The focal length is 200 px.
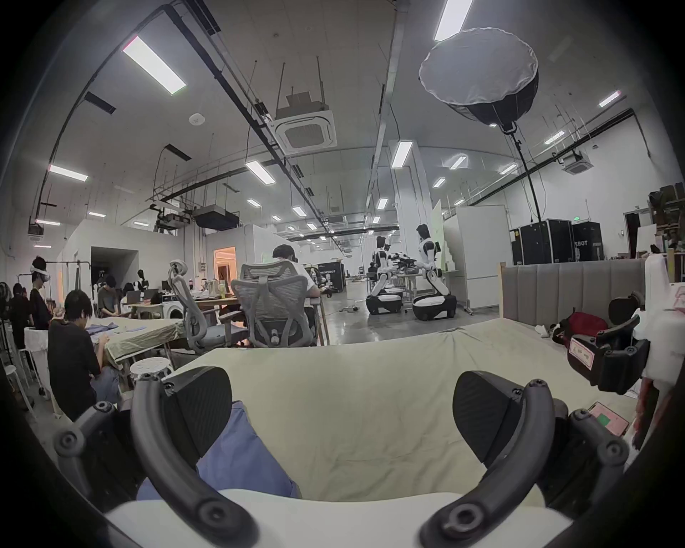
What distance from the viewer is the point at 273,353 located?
1.084 m

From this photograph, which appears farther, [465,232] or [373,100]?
[373,100]

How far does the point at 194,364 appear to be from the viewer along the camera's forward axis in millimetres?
883

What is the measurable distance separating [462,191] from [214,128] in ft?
30.409

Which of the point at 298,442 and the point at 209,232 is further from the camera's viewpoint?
the point at 209,232

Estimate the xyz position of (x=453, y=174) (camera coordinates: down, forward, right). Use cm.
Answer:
(-400.3, 673.2, 441.1)

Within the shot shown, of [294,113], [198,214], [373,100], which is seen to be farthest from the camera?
[198,214]

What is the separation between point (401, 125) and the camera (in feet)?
15.629

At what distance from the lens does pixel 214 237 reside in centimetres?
692.1

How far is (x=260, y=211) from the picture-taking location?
7.965 metres

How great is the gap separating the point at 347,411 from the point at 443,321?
2745 millimetres

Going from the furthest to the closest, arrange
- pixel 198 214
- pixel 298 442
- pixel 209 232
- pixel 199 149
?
1. pixel 209 232
2. pixel 198 214
3. pixel 199 149
4. pixel 298 442

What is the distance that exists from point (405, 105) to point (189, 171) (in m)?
7.085

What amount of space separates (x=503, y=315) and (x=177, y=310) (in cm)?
350.2

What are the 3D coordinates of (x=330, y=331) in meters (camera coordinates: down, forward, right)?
(0.911, 3.185, -0.193)

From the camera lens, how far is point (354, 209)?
8.617 m

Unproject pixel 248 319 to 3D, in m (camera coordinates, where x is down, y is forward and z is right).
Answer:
(0.336, 1.408, -0.710)

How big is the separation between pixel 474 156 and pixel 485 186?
1.684 metres

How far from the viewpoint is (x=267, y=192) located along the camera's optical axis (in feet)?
23.999

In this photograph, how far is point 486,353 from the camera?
71.0 cm

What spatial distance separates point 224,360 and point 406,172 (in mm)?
6759

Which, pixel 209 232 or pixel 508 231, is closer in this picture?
pixel 508 231

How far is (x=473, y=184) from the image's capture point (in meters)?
7.087
